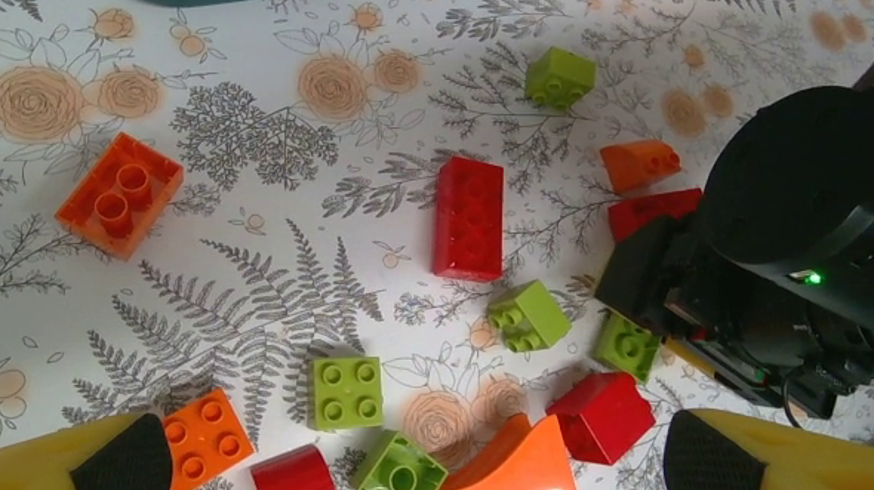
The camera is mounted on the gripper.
If a level laser beam moves downward across the image from its top, which of the red lego at (470, 190) or the green lego at (397, 477) does it cross first?
A: the green lego B: the red lego
Answer:
B
If this image were a map with north pointing down, which of the green lego at (397, 477) or the red lego at (470, 190) would lie further north?
A: the red lego B: the green lego
Answer:
B
